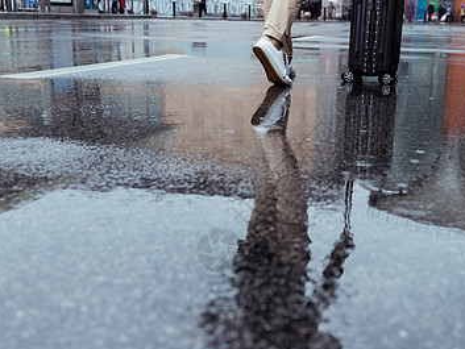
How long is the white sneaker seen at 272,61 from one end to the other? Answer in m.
0.26
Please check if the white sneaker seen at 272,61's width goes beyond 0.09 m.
Yes.
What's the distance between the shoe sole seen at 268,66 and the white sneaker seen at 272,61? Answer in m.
0.06
